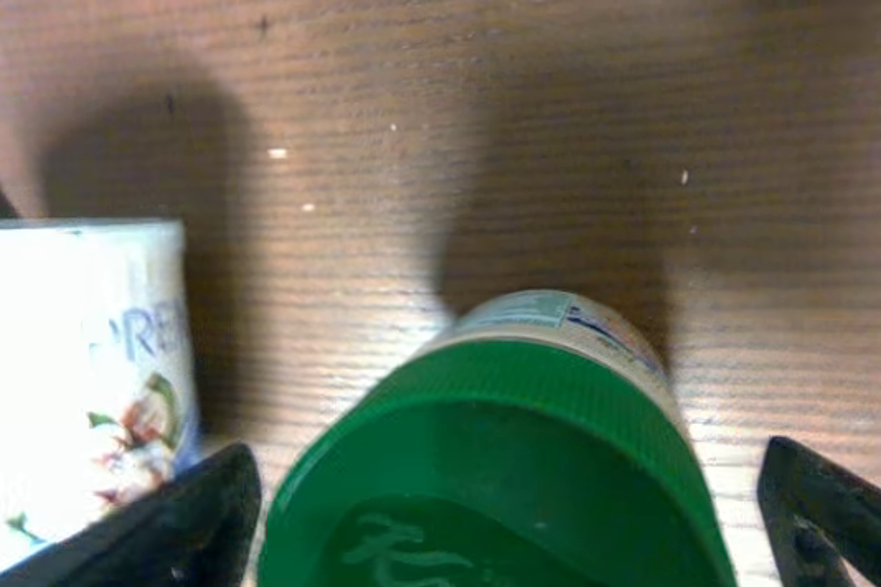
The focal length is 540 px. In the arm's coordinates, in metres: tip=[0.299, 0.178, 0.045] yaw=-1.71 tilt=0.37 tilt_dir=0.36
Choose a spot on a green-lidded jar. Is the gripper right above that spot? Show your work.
Green-lidded jar: at (505, 462)
Where the gripper would land: (498, 491)
Error right in the picture ≈ 0.006 m
Error up in the picture ≈ 0.017 m
Picture right, in the arm's axes = (cos(yaw), sin(yaw)) = (cos(-1.71), sin(-1.71)) = (-0.139, -0.990)
Picture up, in the arm's axes = (-sin(yaw), cos(yaw)) = (0.990, -0.139)
Move = error right * picture right + error up * picture up = 0.006 * (-0.139, -0.990) + 0.017 * (0.990, -0.139) = (0.016, -0.008) m
Goal = tip + move = (0.299, 0.178) + (0.016, -0.008) = (0.315, 0.170) m
Length of the move = sqrt(0.016^2 + (-0.008)^2) = 0.018 m
Lined up (within 0.02 m)? 0.018 < 0.02, so yes
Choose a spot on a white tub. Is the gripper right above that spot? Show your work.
White tub: at (76, 380)
Where the gripper would land: (498, 491)
Error right in the picture ≈ -0.093 m
Error up in the picture ≈ 0.014 m
Picture right, in the arm's axes = (cos(yaw), sin(yaw)) = (cos(-1.71), sin(-1.71)) = (-0.139, -0.990)
Picture up, in the arm's axes = (-sin(yaw), cos(yaw)) = (0.990, -0.139)
Move = error right * picture right + error up * picture up = -0.093 * (-0.139, -0.990) + 0.014 * (0.990, -0.139) = (0.027, 0.090) m
Goal = tip + move = (0.299, 0.178) + (0.027, 0.090) = (0.326, 0.268) m
Length of the move = sqrt(0.027^2 + 0.090^2) = 0.094 m
Lined up (within 0.02 m)? 0.094 >= 0.02, so no
